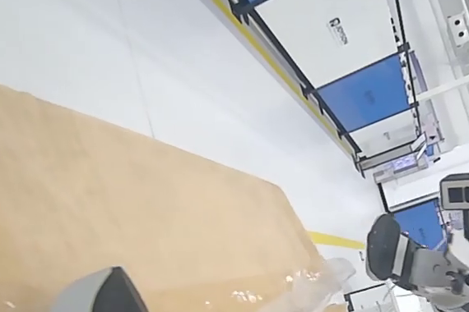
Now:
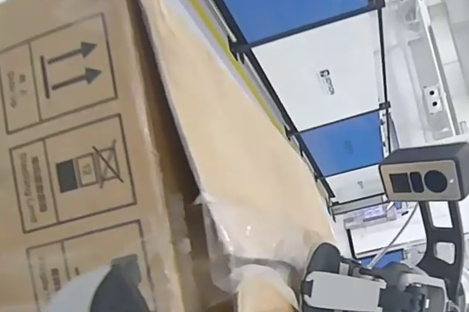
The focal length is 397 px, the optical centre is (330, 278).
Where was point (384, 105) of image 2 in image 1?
[403, 47]
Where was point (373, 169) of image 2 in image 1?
[400, 119]
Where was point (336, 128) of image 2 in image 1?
[354, 79]
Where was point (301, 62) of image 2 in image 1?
[309, 14]
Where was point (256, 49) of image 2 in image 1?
[259, 8]
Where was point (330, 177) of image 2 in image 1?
[354, 132]
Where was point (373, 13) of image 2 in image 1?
out of view
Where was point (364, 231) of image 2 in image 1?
[395, 183]
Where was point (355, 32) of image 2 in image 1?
out of view
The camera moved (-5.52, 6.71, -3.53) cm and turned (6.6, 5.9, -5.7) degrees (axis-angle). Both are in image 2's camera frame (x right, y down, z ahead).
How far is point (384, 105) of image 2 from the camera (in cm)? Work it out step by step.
In image 1: (403, 47)
Lens distortion: too large to triangulate
Depth ≈ 380.1 cm
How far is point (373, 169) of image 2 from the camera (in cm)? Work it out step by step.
In image 1: (400, 119)
Lens distortion: small
Corrected for the turn = (400, 119) rotated by (-6.6, -5.9, 5.7) degrees = (369, 177)
Disparity in y = 177 − 169 = 8 px, too small to triangulate
Depth ≈ 507.9 cm
